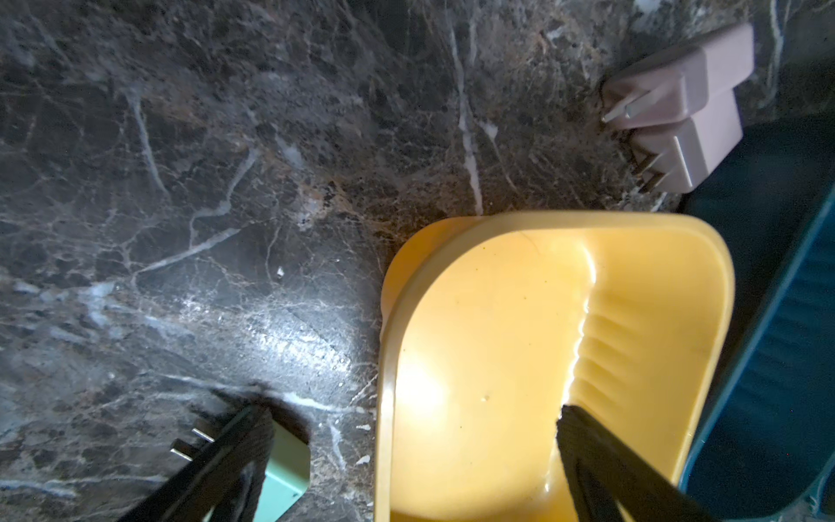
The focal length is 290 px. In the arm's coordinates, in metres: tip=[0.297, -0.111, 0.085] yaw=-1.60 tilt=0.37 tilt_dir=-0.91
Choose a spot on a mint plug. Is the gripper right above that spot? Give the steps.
Mint plug: pixel (289, 470)
Where the gripper would land: (374, 322)
Offset right in the image ≈ -0.047 m
Offset up in the image ≈ -0.058 m
Image right, in the arm's axes = (cos(yaw), sin(yaw)) = (cos(-1.60), sin(-1.60)) = (-0.029, -1.000)
Image up, in the arm's axes = (-sin(yaw), cos(yaw)) = (1.000, -0.029)
Move = offset right × image right + offset up × image up = -0.047 × (-0.029, -1.000) + (-0.058) × (1.000, -0.029) = (-0.057, 0.049) m
Goal = tip + move = (0.297, -0.111) + (-0.057, 0.049) = (0.240, -0.062) m
Distance to move = √((-0.057)² + 0.049²) = 0.075 m
Lined up (within 0.02 m)? 0.075 ≥ 0.02, so no
